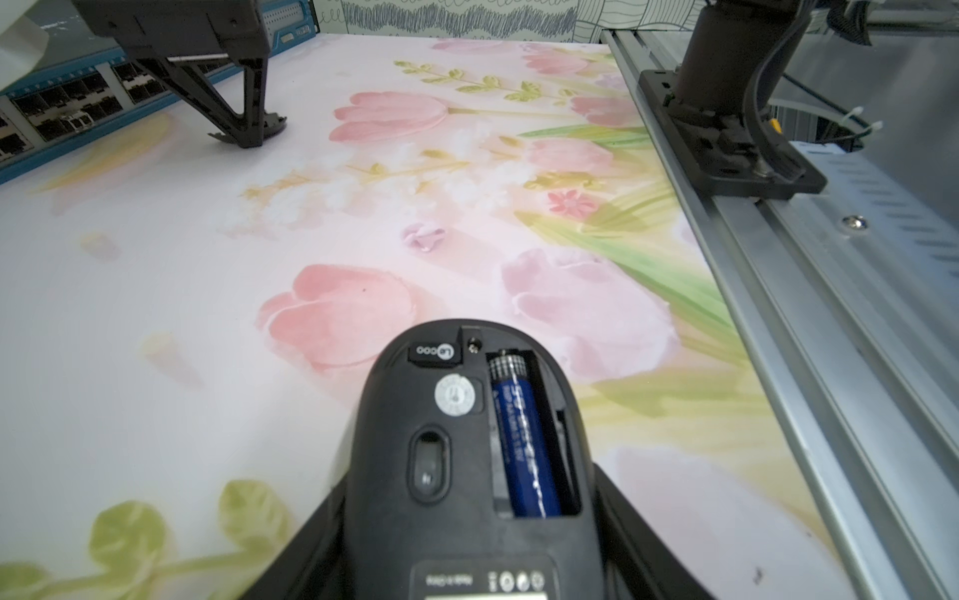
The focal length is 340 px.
How much is the distance from the battery at [522, 441] to the mouse at [416, 416]? Answer in cm. Format: JSON -> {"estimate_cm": 2.4}
How wide does the hand have to open to take the battery at [522, 441]? Answer in cm. Format: JSON -> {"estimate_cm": 1.0}
